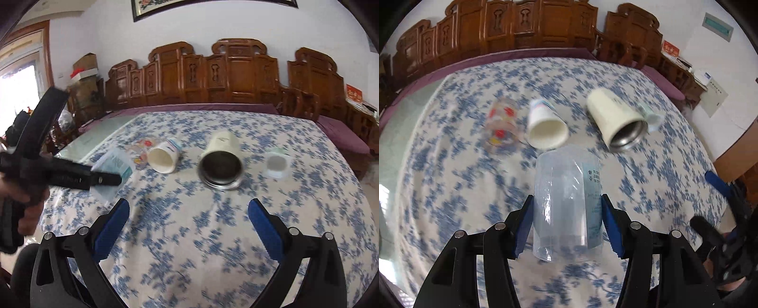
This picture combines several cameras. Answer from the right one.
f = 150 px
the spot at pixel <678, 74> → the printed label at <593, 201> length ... 159.0 centimeters.
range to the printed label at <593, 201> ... 9.5 centimeters.
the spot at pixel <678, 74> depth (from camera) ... 91.7 centimeters.
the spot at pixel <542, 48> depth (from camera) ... 84.5 centimeters.
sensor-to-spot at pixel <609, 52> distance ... 75.0 centimeters.
